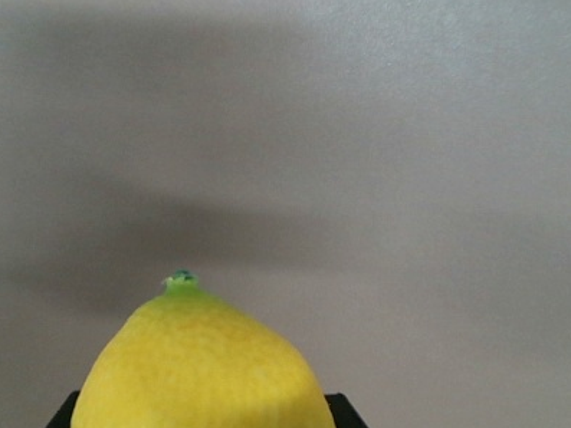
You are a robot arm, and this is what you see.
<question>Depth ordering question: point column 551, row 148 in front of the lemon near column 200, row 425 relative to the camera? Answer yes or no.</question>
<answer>No</answer>
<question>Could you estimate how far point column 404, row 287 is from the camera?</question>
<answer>305mm</answer>
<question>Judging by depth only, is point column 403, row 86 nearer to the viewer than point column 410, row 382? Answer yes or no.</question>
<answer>Yes</answer>
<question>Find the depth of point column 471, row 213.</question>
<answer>291mm</answer>
